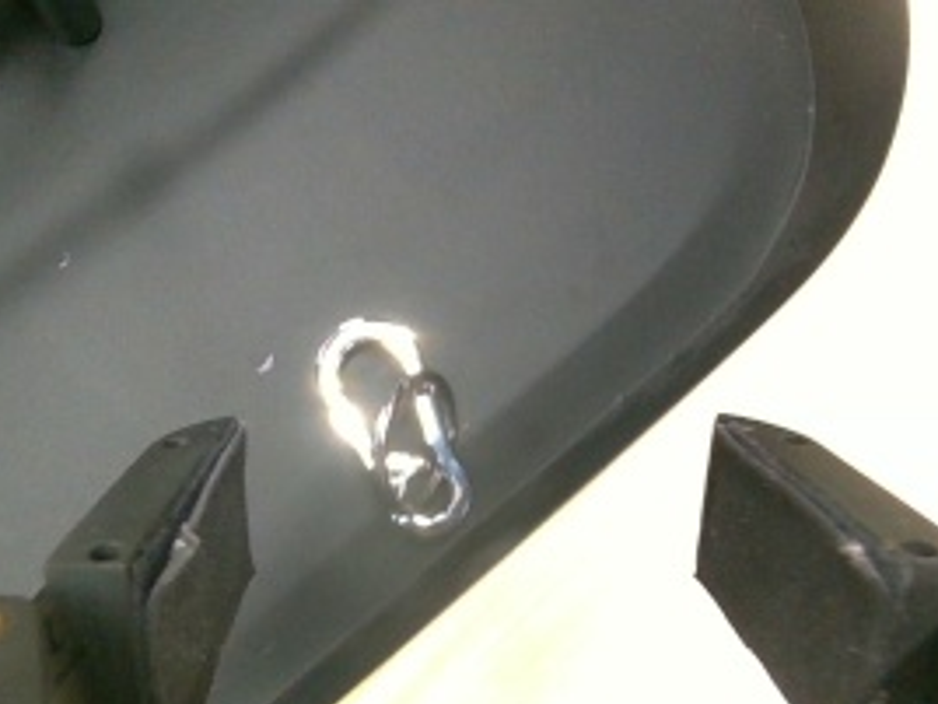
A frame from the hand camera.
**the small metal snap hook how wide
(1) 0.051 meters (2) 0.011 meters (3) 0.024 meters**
3

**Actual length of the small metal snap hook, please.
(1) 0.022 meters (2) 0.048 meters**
2

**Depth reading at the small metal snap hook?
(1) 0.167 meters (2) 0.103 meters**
1

